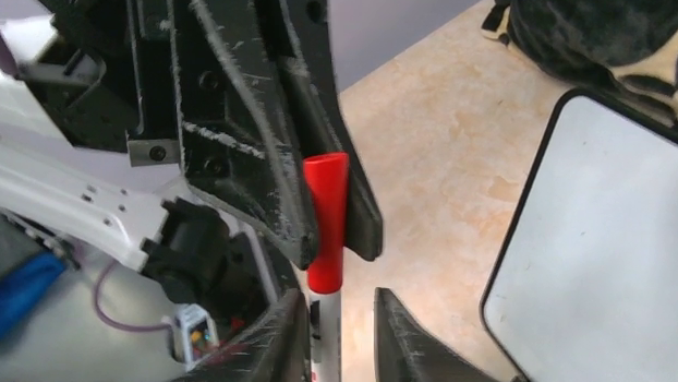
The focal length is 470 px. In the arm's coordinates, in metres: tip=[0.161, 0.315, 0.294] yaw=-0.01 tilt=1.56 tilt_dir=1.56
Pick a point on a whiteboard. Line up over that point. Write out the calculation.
Whiteboard: pixel (650, 296)
Spot straight below the gripper: (340, 298)
Gap right in the image ≈ 0.117 m
Gap up in the image ≈ 0.056 m
Image right, in the arm's axes = (cos(yaw), sin(yaw)) = (cos(-0.01), sin(-0.01)) = (1.000, -0.010)
Image up, in the arm's axes = (-sin(yaw), cos(yaw)) = (0.010, 1.000)
Move = gap right · image right + gap up · image up = 0.117 · (1.000, -0.010) + 0.056 · (0.010, 1.000) = (0.118, 0.055) m
New position = tip + move = (0.161, 0.315) + (0.118, 0.055) = (0.279, 0.370) m
Length of the move = √(0.118² + 0.055²) = 0.130 m
Lined up before the move (within 0.02 m)? 0.130 ≥ 0.02, so no
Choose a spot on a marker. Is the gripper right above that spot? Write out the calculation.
Marker: pixel (325, 167)
Spot straight below the gripper: (340, 298)
Gap right in the image ≈ 0.014 m (measured in the arm's xy plane; from this camera angle, the point appears left of the landing spot)
Gap up in the image ≈ 0.011 m
Image right, in the arm's axes = (cos(yaw), sin(yaw)) = (cos(-0.01), sin(-0.01)) = (1.000, -0.010)
Image up, in the arm's axes = (-sin(yaw), cos(yaw)) = (0.010, 1.000)
Move = gap right · image right + gap up · image up = 0.014 · (1.000, -0.010) + 0.011 · (0.010, 1.000) = (0.014, 0.011) m
New position = tip + move = (0.161, 0.315) + (0.014, 0.011) = (0.175, 0.326) m
Length of the move = √(0.014² + 0.011²) = 0.018 m
Lined up (within 0.02 m)? 0.018 < 0.02, so yes
